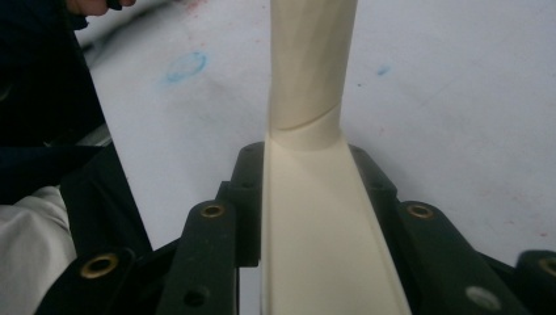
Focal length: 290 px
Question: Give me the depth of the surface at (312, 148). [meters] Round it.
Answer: ~0.09 meters

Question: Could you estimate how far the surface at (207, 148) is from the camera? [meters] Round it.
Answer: ~0.24 meters

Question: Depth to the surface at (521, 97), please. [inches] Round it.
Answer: ~7 inches

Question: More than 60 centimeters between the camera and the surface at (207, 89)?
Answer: No

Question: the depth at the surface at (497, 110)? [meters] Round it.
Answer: ~0.19 meters

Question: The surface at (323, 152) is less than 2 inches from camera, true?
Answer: No

